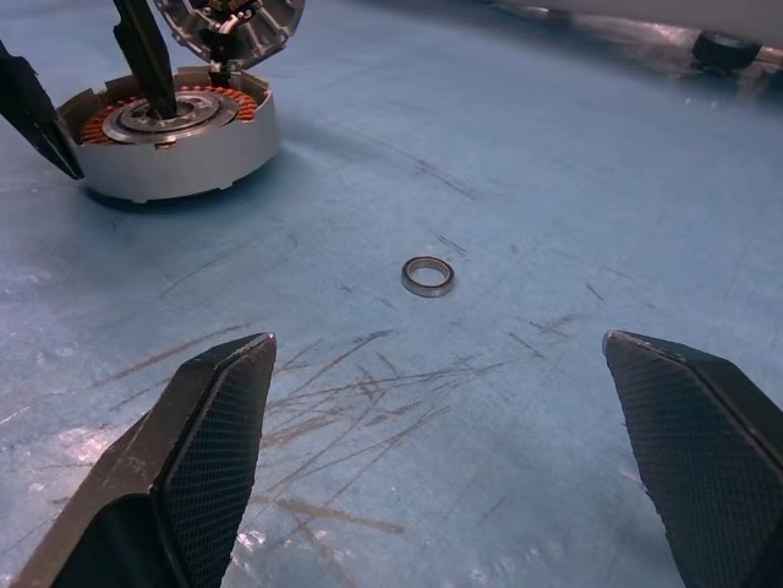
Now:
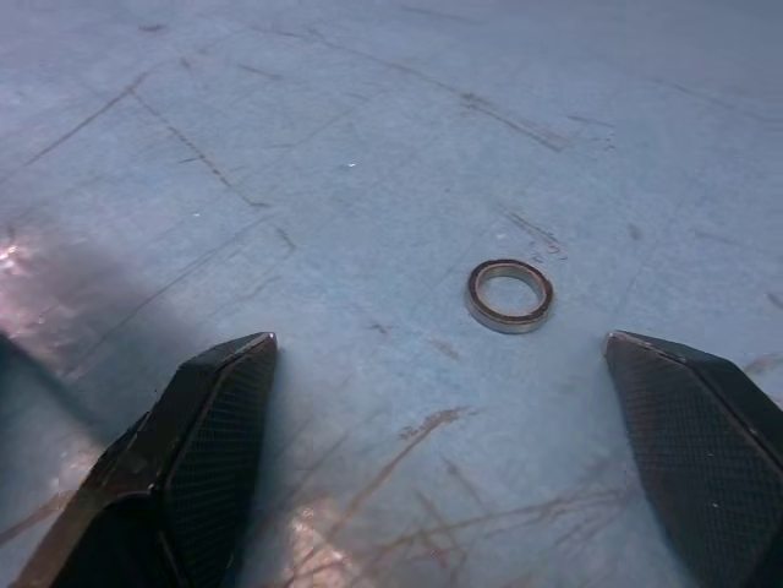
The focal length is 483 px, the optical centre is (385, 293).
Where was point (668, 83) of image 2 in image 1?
[558, 163]
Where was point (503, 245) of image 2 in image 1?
[429, 250]
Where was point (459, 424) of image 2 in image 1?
[388, 337]
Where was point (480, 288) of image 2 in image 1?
[410, 271]
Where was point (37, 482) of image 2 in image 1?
[143, 350]
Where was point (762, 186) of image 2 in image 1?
[603, 228]
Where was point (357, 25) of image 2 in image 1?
[349, 111]
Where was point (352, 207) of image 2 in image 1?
[336, 224]
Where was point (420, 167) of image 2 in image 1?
[382, 203]
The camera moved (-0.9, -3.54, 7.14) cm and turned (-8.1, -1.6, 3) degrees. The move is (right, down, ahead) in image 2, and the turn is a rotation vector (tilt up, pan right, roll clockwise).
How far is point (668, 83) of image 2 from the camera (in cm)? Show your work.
Match in image 1: (558, 163)
Lens distortion: small
Corrected for the turn = (558, 163) rotated by (8.1, 1.6, -3) degrees = (573, 74)
Parallax in x = 573 − 668 = -95 px
Pixels from centre = 573 − 385 = 188 px
Depth = (focal length × move right − pixels from centre × move ahead) ÷ parallax = (483 × (-0.9) − 188 × 7.14) ÷ (-95) = (-434.7 − 1342.32) ÷ (-95) = -1777.02 ÷ (-95) = 18.7 cm
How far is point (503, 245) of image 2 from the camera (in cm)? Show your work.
Match in image 1: (429, 250)
Lens distortion: small
Corrected for the turn = (429, 250) rotated by (8.1, 1.6, -3) degrees = (440, 177)
Parallax in y = 177 − 245 = -68 px
Pixels from centre = 177 − 293 = -116 px
Depth = (focal length × move down − pixels from centre × move ahead) ÷ parallax = (483 × (-3.54) − (-116) × 7.14) ÷ (-68) = (-1709.82 − (-828.24)) ÷ (-68) = -881.58 ÷ (-68) = 13.0 cm
